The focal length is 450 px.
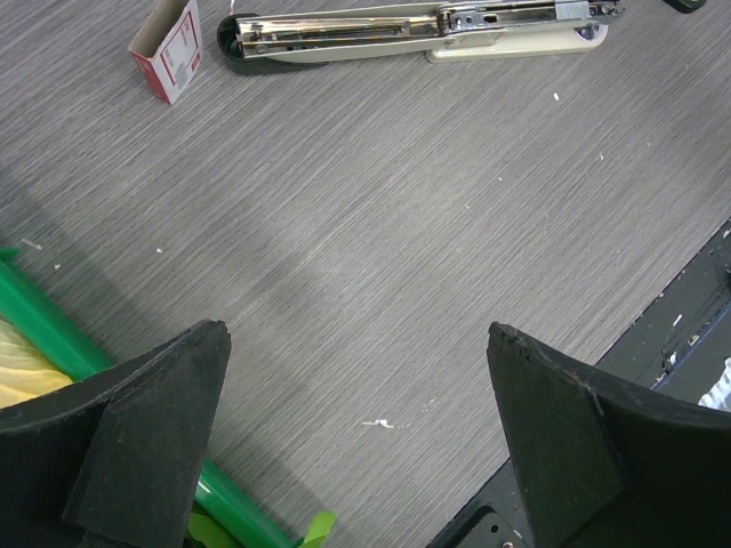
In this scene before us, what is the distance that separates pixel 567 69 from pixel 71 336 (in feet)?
1.23

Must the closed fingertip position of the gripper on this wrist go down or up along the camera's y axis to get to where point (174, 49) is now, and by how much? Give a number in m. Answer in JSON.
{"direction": "up", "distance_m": 0.132}

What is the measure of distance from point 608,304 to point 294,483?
28.3cm

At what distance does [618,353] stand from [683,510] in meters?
0.35

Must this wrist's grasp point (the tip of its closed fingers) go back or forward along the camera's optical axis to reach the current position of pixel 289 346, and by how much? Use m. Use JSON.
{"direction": "forward", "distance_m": 0.149}

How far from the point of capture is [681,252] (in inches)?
15.21

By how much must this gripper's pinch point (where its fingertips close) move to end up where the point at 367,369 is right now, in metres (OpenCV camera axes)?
(0.004, 0.047, 0.165)

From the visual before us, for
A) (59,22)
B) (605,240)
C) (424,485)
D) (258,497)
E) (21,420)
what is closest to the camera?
(21,420)

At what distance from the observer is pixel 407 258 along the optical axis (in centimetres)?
31.7

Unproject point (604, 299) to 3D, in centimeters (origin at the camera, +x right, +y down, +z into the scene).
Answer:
(19.6, 1.9, 36.7)

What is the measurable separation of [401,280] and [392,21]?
0.17 meters

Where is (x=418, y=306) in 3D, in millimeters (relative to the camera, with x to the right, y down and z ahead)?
(37, 21, 322)

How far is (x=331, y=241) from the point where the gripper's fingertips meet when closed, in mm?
159

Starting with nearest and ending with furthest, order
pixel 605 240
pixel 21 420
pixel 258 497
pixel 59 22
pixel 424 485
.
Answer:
pixel 21 420 < pixel 59 22 < pixel 258 497 < pixel 424 485 < pixel 605 240

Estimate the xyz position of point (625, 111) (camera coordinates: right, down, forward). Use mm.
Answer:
(210, -134, 361)

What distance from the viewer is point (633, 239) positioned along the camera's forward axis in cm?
37.1

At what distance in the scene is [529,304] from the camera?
1.140 feet

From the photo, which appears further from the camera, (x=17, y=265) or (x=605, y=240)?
(x=605, y=240)

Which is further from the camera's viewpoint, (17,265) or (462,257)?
(462,257)

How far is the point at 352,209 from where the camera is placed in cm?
30.4

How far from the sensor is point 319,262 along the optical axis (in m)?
0.30

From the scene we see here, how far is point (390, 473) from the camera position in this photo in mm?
324

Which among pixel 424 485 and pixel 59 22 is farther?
pixel 424 485

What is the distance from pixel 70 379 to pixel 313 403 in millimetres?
147

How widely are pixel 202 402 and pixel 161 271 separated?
0.17 m

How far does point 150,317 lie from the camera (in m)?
0.27

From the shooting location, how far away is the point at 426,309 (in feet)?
1.06
